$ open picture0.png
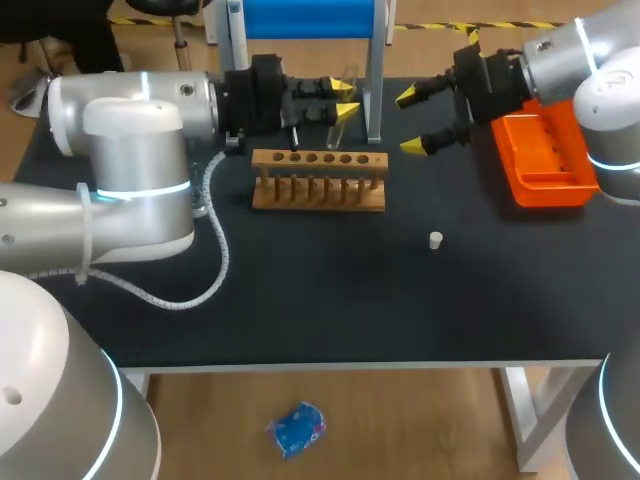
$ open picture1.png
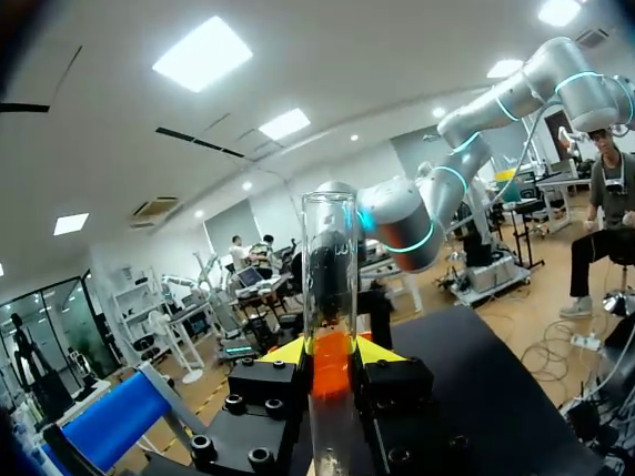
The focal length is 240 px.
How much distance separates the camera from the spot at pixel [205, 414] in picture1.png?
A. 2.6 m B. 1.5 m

B

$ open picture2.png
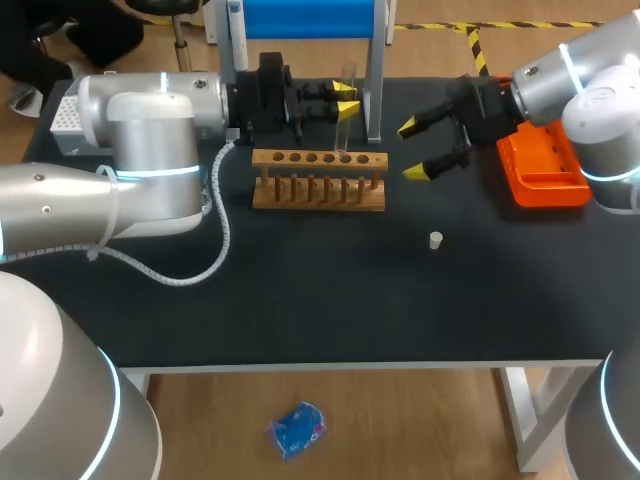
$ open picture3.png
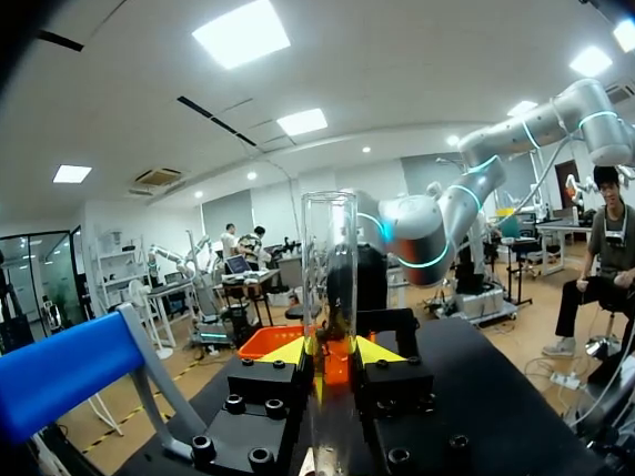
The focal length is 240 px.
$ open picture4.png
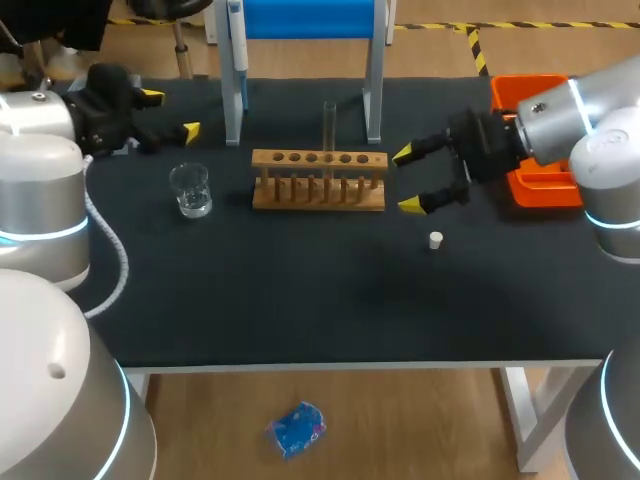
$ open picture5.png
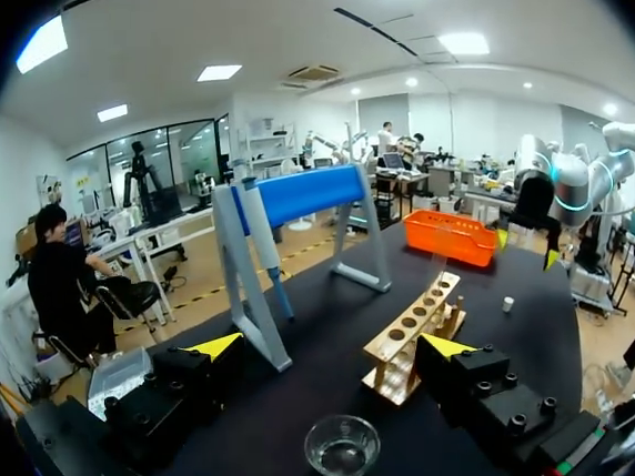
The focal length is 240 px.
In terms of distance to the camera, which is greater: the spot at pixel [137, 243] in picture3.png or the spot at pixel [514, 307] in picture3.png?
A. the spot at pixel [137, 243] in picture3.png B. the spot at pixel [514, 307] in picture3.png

A

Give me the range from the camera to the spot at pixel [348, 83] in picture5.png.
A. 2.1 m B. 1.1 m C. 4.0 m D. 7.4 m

C

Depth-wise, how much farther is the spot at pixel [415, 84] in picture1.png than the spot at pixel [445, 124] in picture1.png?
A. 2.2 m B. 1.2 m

A

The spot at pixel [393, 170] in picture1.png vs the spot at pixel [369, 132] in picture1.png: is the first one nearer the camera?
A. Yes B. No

B

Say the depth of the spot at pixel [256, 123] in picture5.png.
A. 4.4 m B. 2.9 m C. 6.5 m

A

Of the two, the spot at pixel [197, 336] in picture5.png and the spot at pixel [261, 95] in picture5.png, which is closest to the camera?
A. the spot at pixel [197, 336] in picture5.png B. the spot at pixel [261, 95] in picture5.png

A

